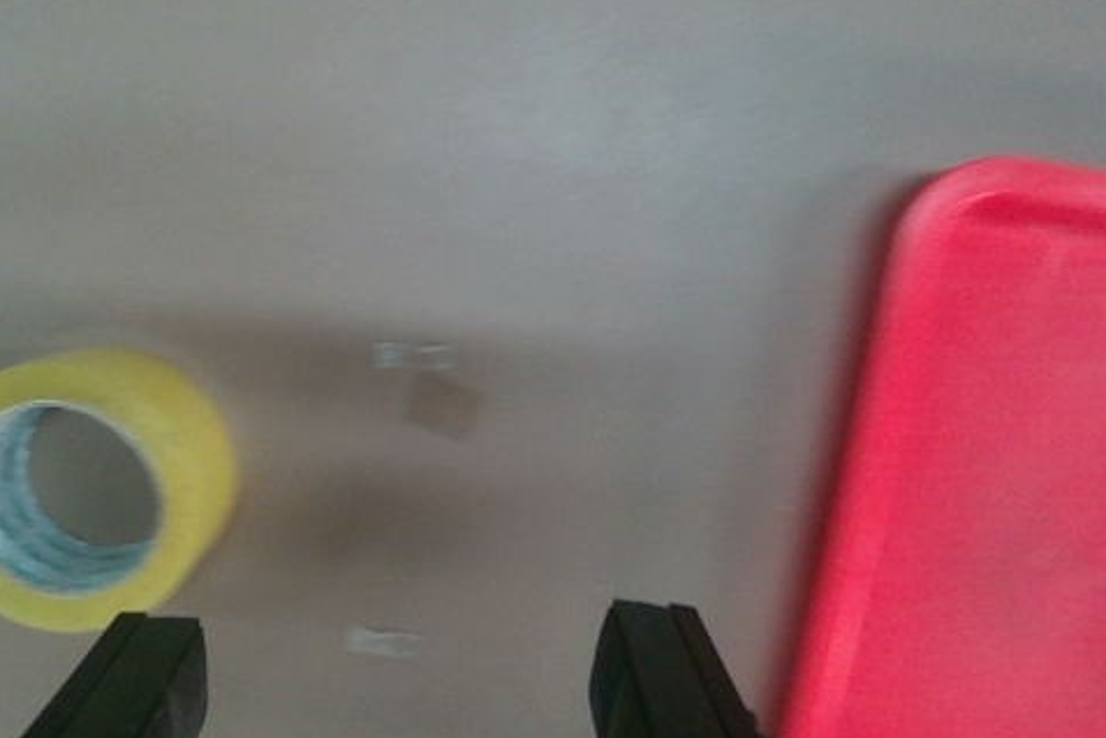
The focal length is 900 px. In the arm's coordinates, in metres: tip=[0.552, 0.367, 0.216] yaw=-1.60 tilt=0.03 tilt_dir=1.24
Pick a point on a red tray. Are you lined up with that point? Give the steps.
Red tray: at (1000, 641)
Spot straight below the gripper: (451, 427)
Error right in the image ≈ 0.241 m
Error up in the image ≈ -0.099 m
Image right, in the arm's axes = (cos(yaw), sin(yaw)) = (cos(-1.60), sin(-1.60)) = (-0.029, -1.000)
Image up, in the arm's axes = (-sin(yaw), cos(yaw)) = (1.000, -0.029)
Move = error right · image right + error up · image up = 0.241 · (-0.029, -1.000) + (-0.099) · (1.000, -0.029) = (-0.106, -0.238) m
New position = tip + move = (0.552, 0.367) + (-0.106, -0.238) = (0.446, 0.129) m
Length of the move = √((-0.106)² + (-0.238)²) = 0.261 m
Lined up (within 0.02 m)? 0.261 ≥ 0.02, so no
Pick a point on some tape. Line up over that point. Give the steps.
Tape: at (54, 581)
Spot straight below the gripper: (451, 427)
Error right in the image ≈ -0.158 m
Error up in the image ≈ -0.053 m
Image right, in the arm's axes = (cos(yaw), sin(yaw)) = (cos(-1.60), sin(-1.60)) = (-0.029, -1.000)
Image up, in the arm's axes = (-sin(yaw), cos(yaw)) = (1.000, -0.029)
Move = error right · image right + error up · image up = -0.158 · (-0.029, -1.000) + (-0.053) · (1.000, -0.029) = (-0.048, 0.160) m
New position = tip + move = (0.552, 0.367) + (-0.048, 0.160) = (0.504, 0.527) m
Length of the move = √((-0.048)² + 0.160²) = 0.167 m
Lined up before the move (within 0.02 m)? 0.167 ≥ 0.02, so no
